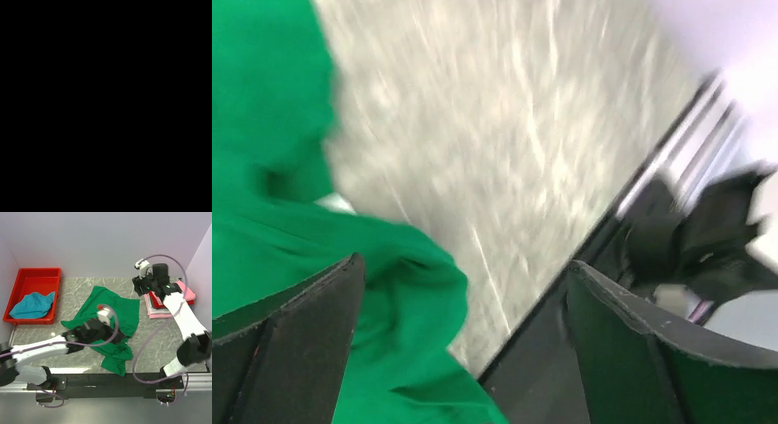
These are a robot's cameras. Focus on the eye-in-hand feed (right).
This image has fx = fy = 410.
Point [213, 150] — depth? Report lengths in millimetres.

235 mm.

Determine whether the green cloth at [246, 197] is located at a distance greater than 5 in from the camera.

Yes.

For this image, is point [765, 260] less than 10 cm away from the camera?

No.

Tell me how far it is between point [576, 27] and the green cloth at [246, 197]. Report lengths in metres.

0.348 m.

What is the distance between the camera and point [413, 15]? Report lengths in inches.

12.7 in.

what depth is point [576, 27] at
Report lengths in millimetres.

420 mm.

